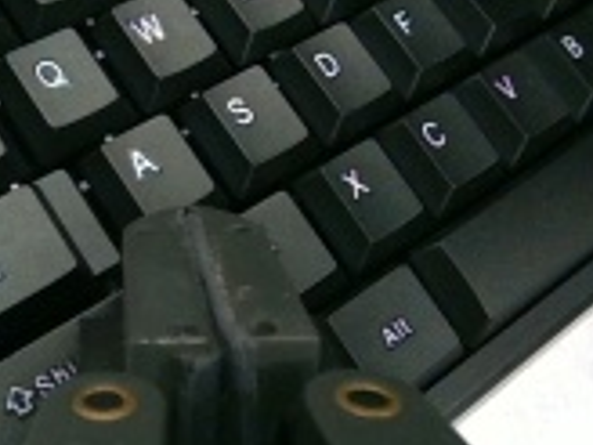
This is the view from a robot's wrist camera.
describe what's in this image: A dark gripper with two brass-colored rings at its base is over the lower-left part of a black keyboard, near the A, X and Alt keys, with a white surface at the bottom right.
Which of pixel column 56, row 77 and pixel column 504, row 388 is at the front, depth-wise? Pixel column 56, row 77
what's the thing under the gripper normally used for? typing on a computer
At what distance from the camera does pixel column 348, row 316 appear? 12 centimeters
Along the viewing direction, how far away is the keyboard at pixel column 298, row 59? 13 centimeters
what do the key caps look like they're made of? black plastic
